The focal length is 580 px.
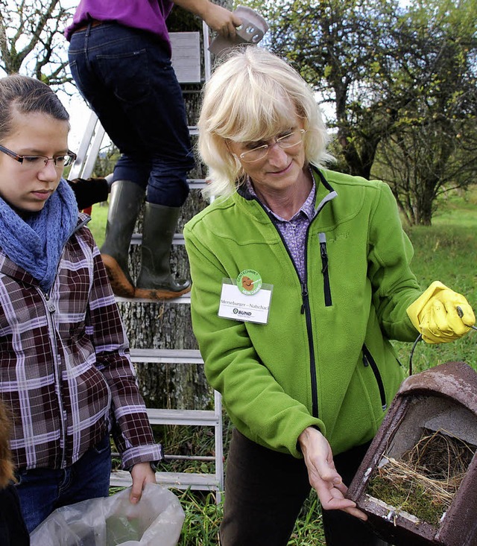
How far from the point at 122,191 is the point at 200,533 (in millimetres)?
1509

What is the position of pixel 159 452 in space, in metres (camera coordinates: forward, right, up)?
(1.63, -0.22, -0.50)

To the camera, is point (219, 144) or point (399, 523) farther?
point (219, 144)

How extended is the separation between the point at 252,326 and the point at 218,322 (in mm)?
101

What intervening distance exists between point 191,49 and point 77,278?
5.54ft

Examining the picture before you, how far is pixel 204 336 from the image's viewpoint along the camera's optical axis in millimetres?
1596

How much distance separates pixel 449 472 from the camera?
1349 millimetres

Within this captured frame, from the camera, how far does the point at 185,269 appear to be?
3.06 meters

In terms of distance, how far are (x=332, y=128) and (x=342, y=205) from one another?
6.95 meters

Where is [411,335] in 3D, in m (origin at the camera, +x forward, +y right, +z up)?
(1.54, 0.46, -0.17)

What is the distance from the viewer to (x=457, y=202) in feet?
47.6

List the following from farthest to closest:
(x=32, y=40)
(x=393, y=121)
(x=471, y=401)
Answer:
(x=393, y=121), (x=32, y=40), (x=471, y=401)

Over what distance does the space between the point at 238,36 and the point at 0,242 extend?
1.48 metres

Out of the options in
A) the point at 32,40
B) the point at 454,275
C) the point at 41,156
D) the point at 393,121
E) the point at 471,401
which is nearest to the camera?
the point at 471,401

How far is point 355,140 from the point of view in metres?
8.36

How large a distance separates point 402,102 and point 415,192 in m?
2.34

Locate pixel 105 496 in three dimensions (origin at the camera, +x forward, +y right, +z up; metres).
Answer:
(1.67, -0.38, -0.64)

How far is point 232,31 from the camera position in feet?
7.76

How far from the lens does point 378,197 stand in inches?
63.5

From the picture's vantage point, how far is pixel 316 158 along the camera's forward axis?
5.53 ft

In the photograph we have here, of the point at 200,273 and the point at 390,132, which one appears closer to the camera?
the point at 200,273

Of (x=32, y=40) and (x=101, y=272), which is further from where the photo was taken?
(x=32, y=40)

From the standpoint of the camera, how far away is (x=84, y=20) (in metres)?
2.22
